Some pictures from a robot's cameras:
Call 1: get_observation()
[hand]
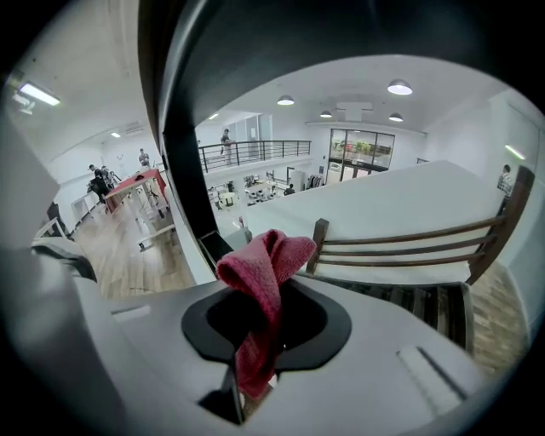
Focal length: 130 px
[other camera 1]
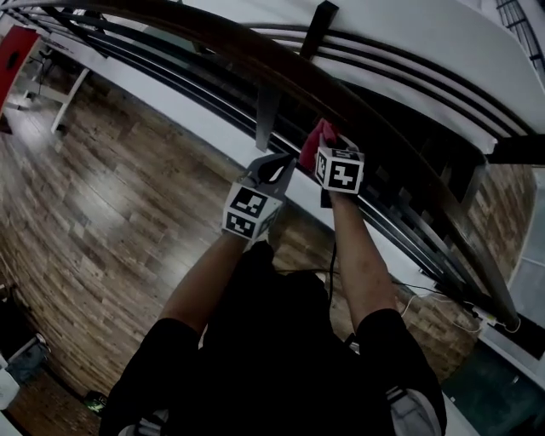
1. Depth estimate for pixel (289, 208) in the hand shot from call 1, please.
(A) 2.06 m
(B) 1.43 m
A
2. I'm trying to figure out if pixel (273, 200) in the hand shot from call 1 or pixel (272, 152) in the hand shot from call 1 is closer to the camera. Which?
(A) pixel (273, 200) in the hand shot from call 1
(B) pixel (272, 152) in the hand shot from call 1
A
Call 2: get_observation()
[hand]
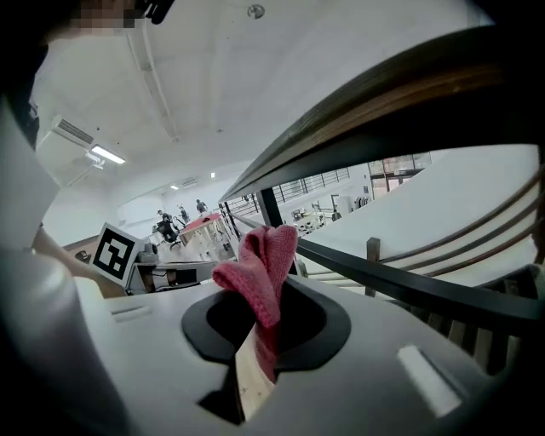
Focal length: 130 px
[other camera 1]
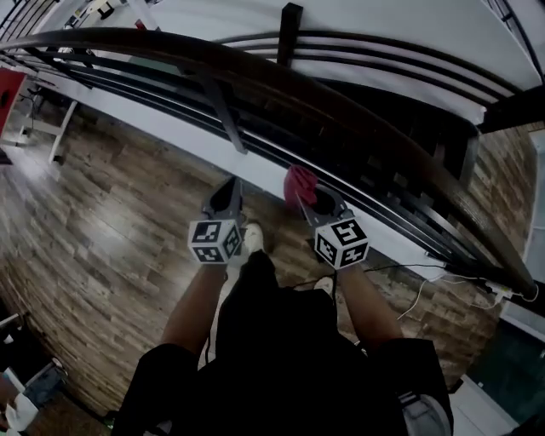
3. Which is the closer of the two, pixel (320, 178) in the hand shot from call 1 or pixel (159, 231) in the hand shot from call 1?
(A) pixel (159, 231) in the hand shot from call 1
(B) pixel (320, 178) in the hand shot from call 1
A
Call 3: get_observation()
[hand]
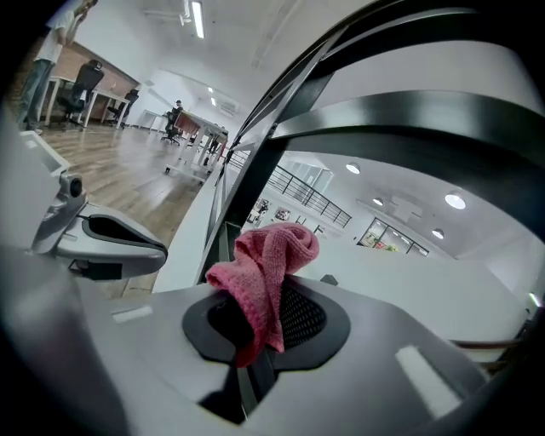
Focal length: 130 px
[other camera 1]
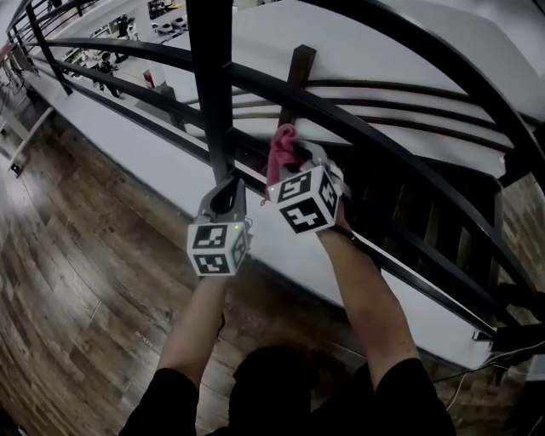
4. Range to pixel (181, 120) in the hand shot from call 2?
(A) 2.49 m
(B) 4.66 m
A
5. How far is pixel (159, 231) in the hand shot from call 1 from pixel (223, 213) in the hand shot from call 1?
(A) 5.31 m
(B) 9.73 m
A
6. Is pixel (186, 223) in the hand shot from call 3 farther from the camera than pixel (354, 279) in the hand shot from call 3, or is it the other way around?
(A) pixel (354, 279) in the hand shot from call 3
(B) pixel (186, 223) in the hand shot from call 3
A
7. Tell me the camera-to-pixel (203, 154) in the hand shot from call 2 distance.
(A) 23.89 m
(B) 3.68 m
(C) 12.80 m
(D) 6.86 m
B
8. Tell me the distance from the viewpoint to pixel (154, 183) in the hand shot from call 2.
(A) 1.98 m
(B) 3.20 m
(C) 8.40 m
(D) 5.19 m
B
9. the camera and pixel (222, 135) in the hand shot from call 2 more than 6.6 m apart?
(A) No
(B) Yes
A
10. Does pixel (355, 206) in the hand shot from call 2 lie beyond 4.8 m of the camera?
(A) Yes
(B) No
A
